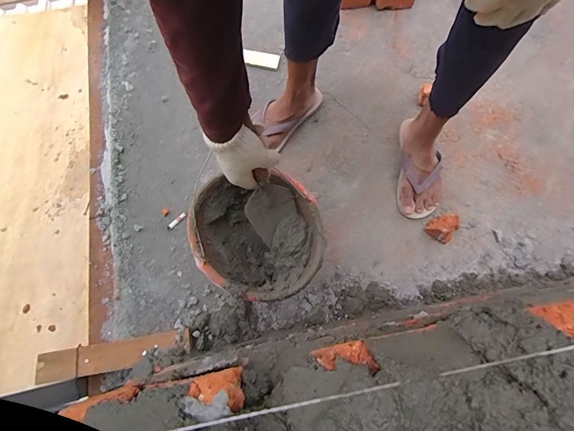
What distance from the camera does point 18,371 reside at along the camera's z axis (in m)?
1.423

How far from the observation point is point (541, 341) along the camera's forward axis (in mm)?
213

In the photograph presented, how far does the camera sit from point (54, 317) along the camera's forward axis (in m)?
1.548

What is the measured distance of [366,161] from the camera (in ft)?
2.756

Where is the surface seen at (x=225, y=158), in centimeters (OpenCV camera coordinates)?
(-9.0, -8.4, 51.1)

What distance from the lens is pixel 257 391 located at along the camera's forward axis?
0.821ft

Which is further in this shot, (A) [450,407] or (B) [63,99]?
(B) [63,99]

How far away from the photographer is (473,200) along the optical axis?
81.1cm

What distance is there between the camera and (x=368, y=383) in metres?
0.204

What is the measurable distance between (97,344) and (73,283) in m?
1.117

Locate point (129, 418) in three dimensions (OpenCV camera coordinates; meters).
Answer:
(-0.093, 0.119, 0.204)

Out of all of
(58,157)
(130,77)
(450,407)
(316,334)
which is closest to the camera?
(450,407)

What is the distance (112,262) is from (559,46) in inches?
49.71

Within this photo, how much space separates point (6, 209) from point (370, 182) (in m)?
1.882

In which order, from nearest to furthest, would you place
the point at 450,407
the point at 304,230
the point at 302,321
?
the point at 450,407 < the point at 304,230 < the point at 302,321

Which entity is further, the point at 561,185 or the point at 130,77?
the point at 130,77

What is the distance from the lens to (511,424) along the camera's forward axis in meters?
0.185

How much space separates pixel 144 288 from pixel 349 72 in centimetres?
73.1

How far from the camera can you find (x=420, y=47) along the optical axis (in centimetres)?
94.8

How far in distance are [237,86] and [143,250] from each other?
0.466 metres

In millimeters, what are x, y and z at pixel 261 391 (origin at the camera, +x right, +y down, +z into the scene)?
(-18, 127, 251)

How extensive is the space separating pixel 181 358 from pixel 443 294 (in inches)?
21.48
